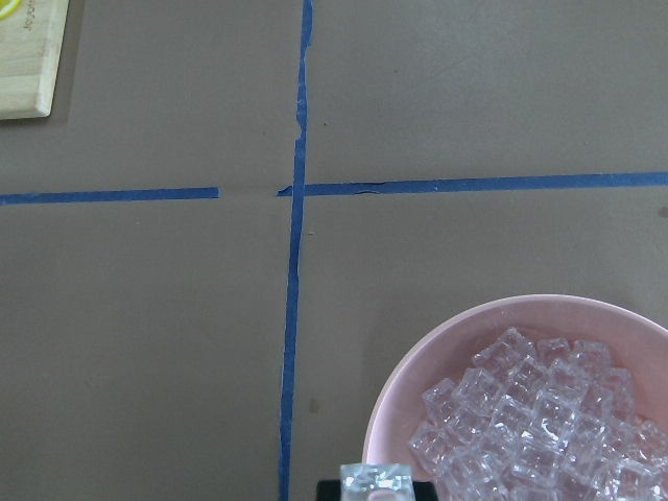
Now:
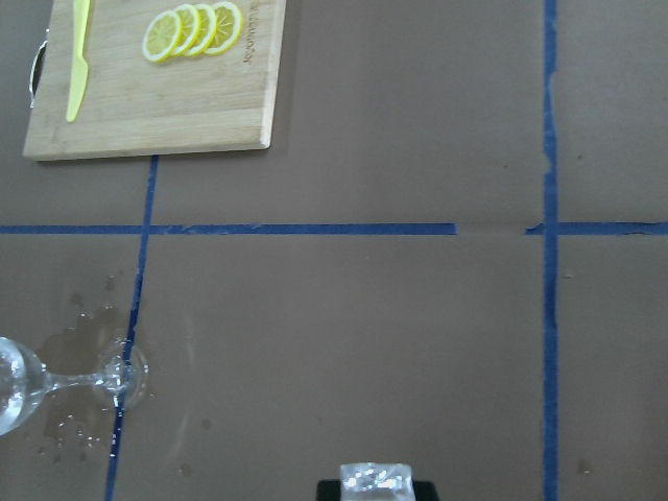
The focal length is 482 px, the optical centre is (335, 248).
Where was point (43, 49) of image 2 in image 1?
out of view
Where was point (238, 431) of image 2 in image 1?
[7, 402]
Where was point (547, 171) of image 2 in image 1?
[298, 138]
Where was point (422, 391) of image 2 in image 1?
[181, 348]
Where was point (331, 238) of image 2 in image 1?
[105, 205]
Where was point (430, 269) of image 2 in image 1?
[194, 232]
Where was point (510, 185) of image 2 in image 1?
[267, 150]
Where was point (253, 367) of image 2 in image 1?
[24, 337]
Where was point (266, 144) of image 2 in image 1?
[45, 112]
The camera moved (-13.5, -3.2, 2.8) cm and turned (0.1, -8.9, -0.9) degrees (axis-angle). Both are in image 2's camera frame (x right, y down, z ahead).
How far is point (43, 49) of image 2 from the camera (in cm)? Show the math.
Match in image 1: out of view, so can't triangulate
Estimated depth: about 63.4 cm
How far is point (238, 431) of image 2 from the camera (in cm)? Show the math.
Match in image 1: (7, 402)
Lens distortion: small
Without the rotation = (7, 402) rotated by (-0.1, 8.9, 0.9) degrees = (105, 386)
Parallax in x = 105 - 238 = -133 px
Pixels from centre = 105 - 335 = -230 px
Depth = (focal length * move right - pixels from centre * move ahead) / parallax = (482 * (-13.5) - (-230) * 2.8) / (-133) = (-6507 - (-644)) / (-133) = -5863 / (-133) = 44.1 cm
